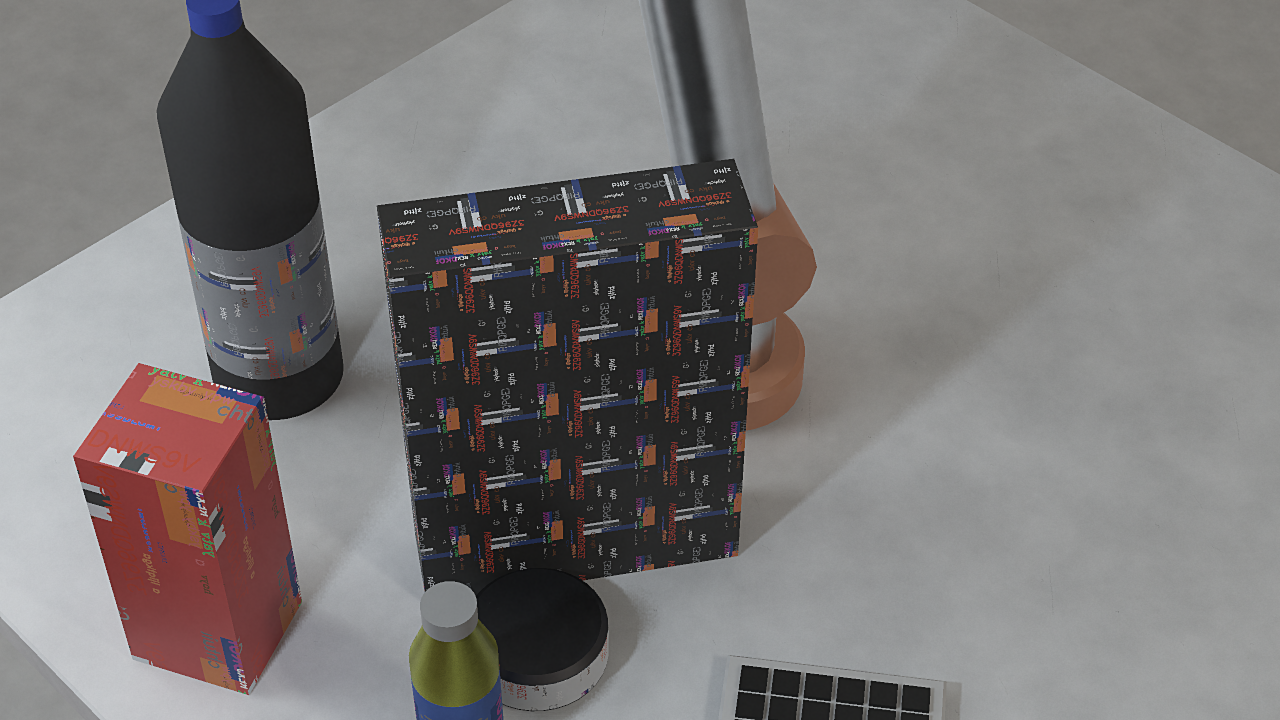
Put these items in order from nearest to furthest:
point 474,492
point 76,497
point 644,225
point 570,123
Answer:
1. point 644,225
2. point 474,492
3. point 76,497
4. point 570,123

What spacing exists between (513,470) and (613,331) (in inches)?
4.69

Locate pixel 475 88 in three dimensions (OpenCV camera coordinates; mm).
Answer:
(-127, -210, 1632)

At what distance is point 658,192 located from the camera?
1132mm

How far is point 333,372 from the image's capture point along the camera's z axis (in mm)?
1402

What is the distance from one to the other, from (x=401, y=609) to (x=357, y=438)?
0.473 feet

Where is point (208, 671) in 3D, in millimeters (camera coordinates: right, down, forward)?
(-254, 183, 1242)

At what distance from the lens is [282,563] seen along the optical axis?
1.245 m

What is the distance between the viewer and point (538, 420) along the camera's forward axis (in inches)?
46.84

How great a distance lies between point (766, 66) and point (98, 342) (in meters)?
0.558

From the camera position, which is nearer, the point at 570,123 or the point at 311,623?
the point at 311,623

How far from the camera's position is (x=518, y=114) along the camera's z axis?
161.1cm

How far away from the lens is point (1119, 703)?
1.246 m

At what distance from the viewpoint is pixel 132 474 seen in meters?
1.120

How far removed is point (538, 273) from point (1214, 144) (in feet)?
2.284

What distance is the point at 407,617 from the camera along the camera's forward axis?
1.286m

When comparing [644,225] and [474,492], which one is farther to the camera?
[474,492]
